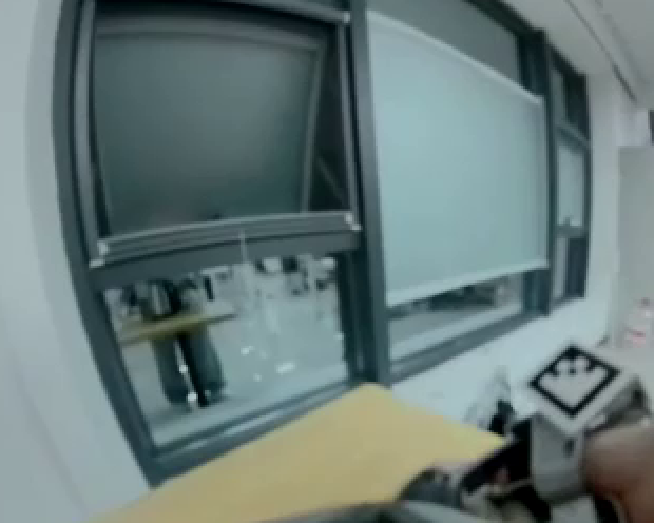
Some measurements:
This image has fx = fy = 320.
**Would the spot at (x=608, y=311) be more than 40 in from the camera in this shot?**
yes

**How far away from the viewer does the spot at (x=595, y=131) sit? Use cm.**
about 206.6 cm

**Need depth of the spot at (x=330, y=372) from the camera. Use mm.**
about 1343 mm

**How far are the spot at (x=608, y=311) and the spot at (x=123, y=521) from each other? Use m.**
about 3.052 m

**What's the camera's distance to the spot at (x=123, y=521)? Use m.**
about 0.310 m

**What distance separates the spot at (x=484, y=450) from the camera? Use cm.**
about 36.0 cm

